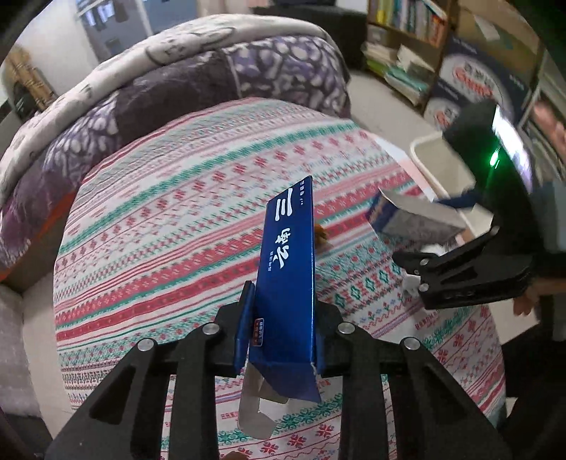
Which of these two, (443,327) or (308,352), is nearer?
(308,352)

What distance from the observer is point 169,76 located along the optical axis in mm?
316

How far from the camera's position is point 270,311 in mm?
93

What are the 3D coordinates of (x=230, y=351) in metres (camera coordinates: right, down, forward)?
(-0.017, 0.041, 0.067)

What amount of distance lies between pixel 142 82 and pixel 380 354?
0.563 m

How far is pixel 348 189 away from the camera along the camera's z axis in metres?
0.254

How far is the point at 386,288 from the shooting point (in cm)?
19.8

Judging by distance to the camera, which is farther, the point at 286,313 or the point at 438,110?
the point at 438,110

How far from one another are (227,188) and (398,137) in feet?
2.407

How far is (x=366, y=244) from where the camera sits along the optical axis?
22.1 cm

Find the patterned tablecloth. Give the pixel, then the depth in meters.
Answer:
(169, 226), 0.246 meters

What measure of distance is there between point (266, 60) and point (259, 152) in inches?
10.33

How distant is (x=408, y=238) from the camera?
0.671 ft

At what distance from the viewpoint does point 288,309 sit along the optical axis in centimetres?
8.7

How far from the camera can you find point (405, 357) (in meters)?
0.056

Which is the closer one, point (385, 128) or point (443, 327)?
point (443, 327)

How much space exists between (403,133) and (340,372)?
35.65 inches

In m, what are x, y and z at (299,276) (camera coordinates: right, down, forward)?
(0.009, 0.018, 0.093)
